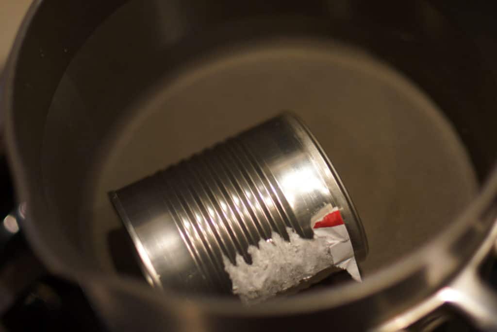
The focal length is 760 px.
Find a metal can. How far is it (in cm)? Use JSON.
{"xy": [231, 204], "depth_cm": 30.5}
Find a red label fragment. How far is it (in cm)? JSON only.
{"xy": [330, 220], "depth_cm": 30.0}
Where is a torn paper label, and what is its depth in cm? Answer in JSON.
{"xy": [293, 258], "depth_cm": 29.9}
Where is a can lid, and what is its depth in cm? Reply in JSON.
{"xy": [333, 187], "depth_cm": 30.2}
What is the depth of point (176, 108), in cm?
38.1
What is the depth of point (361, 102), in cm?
37.7
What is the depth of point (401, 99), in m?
0.38
